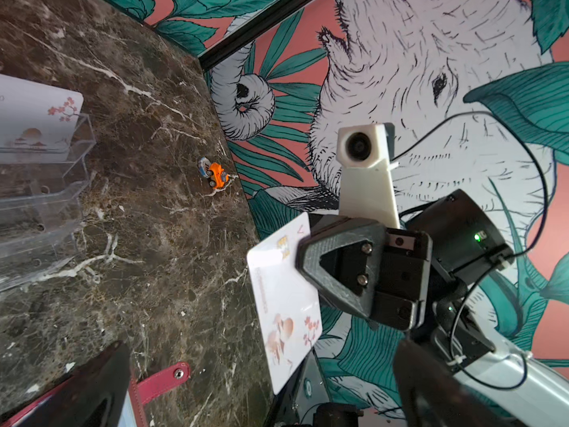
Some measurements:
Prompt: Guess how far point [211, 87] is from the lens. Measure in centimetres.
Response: 74.4 cm from the camera.

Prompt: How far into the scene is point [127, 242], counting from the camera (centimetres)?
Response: I'd say 31.9 cm.

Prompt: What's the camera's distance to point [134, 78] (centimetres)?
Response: 41.1 cm.

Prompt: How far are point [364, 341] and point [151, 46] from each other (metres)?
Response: That's roughly 0.795 m.

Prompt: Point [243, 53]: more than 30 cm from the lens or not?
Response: yep

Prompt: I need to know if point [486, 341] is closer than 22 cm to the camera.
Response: nope

